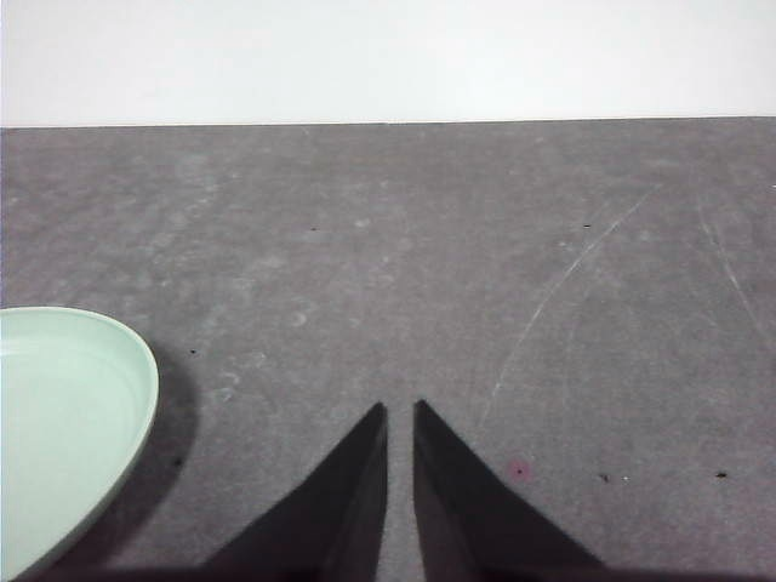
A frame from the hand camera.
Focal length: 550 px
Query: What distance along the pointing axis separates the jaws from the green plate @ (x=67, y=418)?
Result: The green plate @ (x=67, y=418): 5.4 inches.
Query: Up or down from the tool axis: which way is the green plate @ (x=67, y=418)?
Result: Move down.
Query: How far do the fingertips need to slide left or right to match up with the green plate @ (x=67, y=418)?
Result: Best guess: 6.8 inches left.
